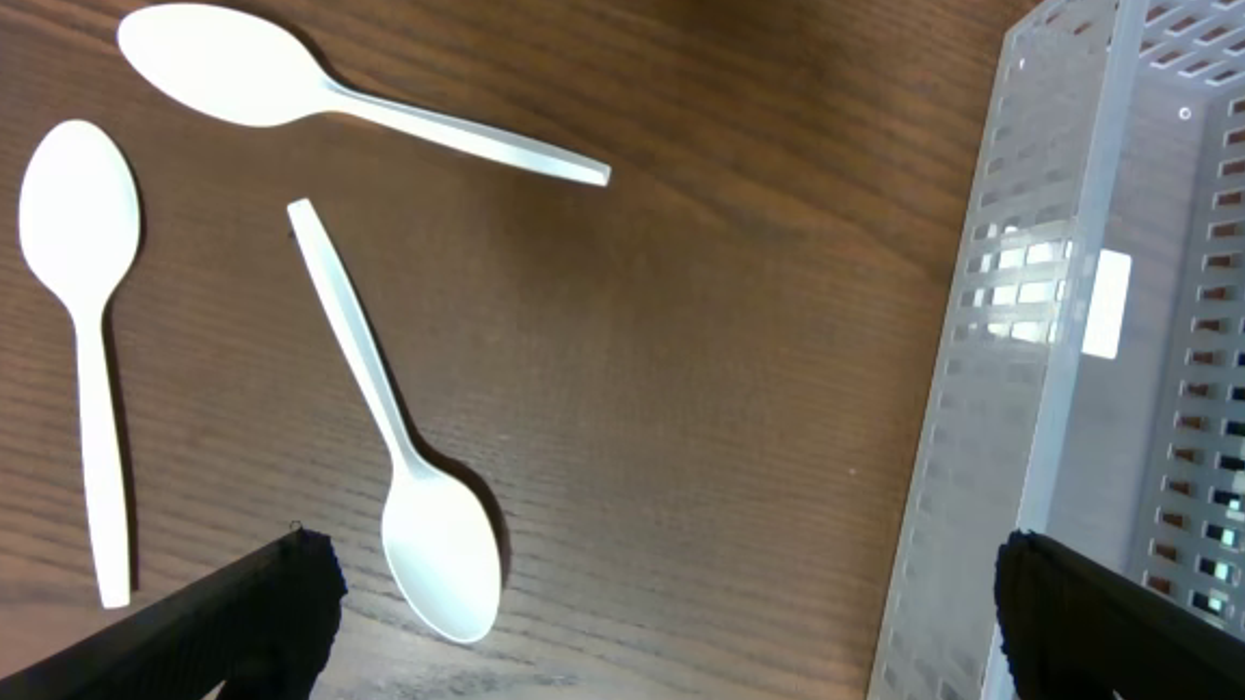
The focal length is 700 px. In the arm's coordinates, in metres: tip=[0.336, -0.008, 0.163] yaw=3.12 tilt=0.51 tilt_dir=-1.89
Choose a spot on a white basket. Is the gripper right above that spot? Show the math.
White basket: at (1157, 452)
Spot straight below the gripper: (580, 426)
Offset right in the image ≈ 0.243 m
Offset up in the image ≈ -0.013 m
Image right, in the arm's axes = (cos(yaw), sin(yaw)) = (cos(3.12), sin(3.12)) = (-1.000, 0.022)
Image up, in the arm's axes = (-sin(yaw), cos(yaw)) = (-0.022, -1.000)
Move = offset right × image right + offset up × image up = 0.243 × (-1.000, 0.022) + (-0.013) × (-0.022, -1.000) = (-0.243, 0.018) m
Goal = tip + move = (0.336, -0.008) + (-0.243, 0.018) = (0.093, 0.010) m
Distance to move = √((-0.243)² + 0.018²) = 0.244 m
Lined up (within 0.02 m)? 0.244 ≥ 0.02, so no
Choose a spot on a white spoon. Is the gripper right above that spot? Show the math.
White spoon: at (81, 206)
Spot straight below the gripper: (580, 426)
Offset right in the image ≈ -0.177 m
Offset up in the image ≈ 0.078 m
Image right, in the arm's axes = (cos(yaw), sin(yaw)) = (cos(3.12), sin(3.12)) = (-1.000, 0.022)
Image up, in the arm's axes = (-sin(yaw), cos(yaw)) = (-0.022, -1.000)
Move = offset right × image right + offset up × image up = -0.177 × (-1.000, 0.022) + 0.078 × (-0.022, -1.000) = (0.175, -0.082) m
Goal = tip + move = (0.336, -0.008) + (0.175, -0.082) = (0.511, -0.090) m
Distance to move = √(0.175² + (-0.082)²) = 0.193 m
Lined up (within 0.02 m)? 0.193 ≥ 0.02, so no
